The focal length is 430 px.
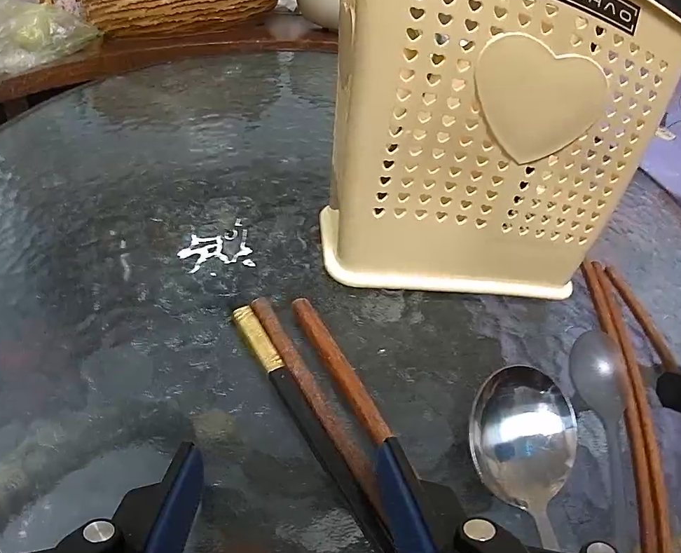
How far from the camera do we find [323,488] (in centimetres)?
12.3

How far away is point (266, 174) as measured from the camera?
263mm

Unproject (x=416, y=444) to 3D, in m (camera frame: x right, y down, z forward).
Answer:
(0.027, 0.057, 0.139)

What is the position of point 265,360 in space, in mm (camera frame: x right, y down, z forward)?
(-27, 31, 154)

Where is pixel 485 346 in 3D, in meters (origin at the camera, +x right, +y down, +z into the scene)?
(0.063, 0.029, 0.177)

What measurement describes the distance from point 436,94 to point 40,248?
20.5 centimetres

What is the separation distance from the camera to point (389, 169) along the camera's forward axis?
0.154 m

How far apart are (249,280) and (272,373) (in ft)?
0.175

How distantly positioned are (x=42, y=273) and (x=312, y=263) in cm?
13.6

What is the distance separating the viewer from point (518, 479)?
120 mm

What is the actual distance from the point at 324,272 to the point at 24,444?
147mm

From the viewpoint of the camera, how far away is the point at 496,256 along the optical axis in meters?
0.188

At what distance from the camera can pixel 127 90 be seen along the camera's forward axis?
39.6 cm

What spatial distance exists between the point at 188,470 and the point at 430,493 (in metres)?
0.063

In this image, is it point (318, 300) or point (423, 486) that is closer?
point (423, 486)

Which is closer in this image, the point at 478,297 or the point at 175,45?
the point at 478,297

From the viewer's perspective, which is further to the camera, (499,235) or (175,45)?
(175,45)

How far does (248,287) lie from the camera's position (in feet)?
0.608

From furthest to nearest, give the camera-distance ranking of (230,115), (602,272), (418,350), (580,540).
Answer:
(230,115) → (602,272) → (418,350) → (580,540)

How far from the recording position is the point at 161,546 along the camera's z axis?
0.070 m

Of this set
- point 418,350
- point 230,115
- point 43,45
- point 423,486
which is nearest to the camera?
point 423,486

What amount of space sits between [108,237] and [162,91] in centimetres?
26.2

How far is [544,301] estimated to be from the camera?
0.206 m
